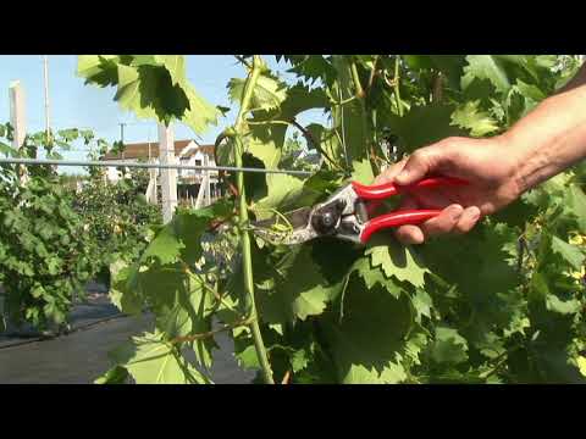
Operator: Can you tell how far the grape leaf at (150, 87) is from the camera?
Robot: around 95.8 centimetres
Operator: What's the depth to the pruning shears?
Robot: around 93.6 centimetres
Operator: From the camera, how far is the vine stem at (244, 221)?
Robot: around 95.3 centimetres
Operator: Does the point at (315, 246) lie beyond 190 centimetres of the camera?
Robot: no
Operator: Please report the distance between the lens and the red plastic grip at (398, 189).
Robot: around 95.0 centimetres
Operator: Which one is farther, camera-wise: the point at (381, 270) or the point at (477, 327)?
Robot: the point at (477, 327)
